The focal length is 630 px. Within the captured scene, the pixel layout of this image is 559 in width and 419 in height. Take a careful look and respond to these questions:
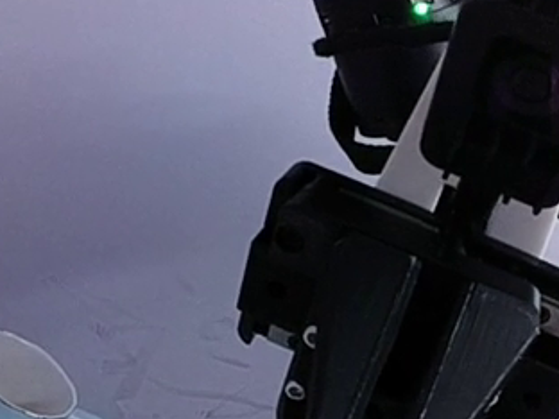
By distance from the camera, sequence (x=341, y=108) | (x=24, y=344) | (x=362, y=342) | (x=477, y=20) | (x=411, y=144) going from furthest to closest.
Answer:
(x=24, y=344), (x=341, y=108), (x=411, y=144), (x=362, y=342), (x=477, y=20)

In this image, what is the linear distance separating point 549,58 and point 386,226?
66mm

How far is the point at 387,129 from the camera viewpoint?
0.23m

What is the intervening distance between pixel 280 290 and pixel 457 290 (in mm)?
54

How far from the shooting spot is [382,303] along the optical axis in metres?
0.14

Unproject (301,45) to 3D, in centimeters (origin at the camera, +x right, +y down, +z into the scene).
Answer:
(1.8, -13.7, 51.7)

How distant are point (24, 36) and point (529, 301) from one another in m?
0.50

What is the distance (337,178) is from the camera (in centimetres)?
17.3

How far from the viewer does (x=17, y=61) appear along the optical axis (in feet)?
1.69

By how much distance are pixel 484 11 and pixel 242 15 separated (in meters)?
0.43

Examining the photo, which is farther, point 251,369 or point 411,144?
point 251,369

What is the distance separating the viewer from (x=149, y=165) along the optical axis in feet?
1.73

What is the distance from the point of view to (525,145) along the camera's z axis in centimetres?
12.2

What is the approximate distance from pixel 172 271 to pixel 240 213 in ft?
0.25

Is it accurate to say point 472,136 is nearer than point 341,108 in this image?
Yes

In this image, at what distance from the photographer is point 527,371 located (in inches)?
6.35

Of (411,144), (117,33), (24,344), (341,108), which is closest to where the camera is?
(411,144)

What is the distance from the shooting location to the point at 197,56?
0.52m

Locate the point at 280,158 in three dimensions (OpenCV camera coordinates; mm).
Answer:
(1, -42, 527)

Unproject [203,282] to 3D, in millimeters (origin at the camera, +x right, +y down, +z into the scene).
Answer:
(-65, 62, 538)

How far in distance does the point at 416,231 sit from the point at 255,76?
0.38 m

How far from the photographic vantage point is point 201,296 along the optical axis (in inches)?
21.26

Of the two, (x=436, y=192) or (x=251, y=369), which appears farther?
(x=251, y=369)
